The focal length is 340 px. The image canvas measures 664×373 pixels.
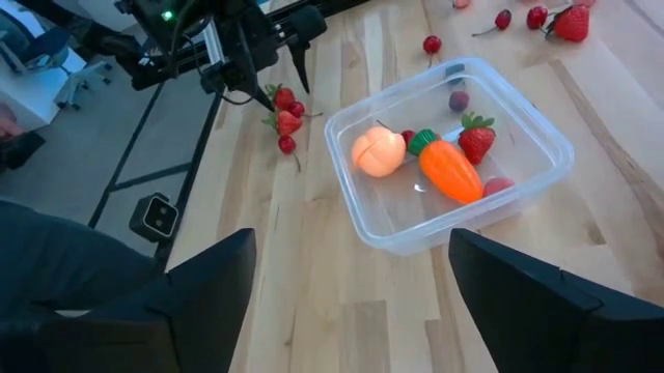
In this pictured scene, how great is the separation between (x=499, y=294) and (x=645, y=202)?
0.885ft

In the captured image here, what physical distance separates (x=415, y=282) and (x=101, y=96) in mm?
4182

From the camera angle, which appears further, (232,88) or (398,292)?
(232,88)

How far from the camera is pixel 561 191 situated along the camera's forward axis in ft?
0.948

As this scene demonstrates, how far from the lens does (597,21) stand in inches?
15.09

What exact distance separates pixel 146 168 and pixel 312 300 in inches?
92.32

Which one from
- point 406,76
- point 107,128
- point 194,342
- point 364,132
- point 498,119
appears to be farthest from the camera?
point 107,128

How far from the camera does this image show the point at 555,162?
0.794 feet

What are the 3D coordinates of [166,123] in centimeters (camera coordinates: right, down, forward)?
(-125.1, -47.7, 257.4)

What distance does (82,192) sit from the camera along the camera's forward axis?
8.063ft

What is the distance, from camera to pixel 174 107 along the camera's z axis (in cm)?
267.5

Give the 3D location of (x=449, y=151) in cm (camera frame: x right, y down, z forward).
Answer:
(10.9, -3.1, 30.8)

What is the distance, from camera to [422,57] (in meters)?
0.466

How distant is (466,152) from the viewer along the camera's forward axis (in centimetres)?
32.8

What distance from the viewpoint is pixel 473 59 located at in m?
0.326

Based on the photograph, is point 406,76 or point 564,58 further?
point 406,76

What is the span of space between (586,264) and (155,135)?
277.5cm
